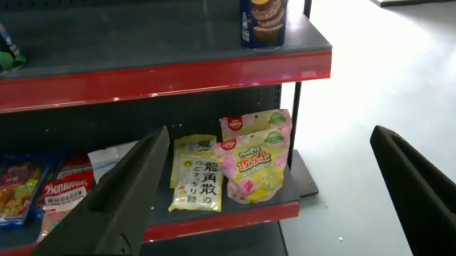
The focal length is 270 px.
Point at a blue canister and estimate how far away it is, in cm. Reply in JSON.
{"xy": [264, 12], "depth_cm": 35.3}
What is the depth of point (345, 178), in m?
1.48
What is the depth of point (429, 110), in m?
1.90
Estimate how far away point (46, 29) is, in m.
0.48
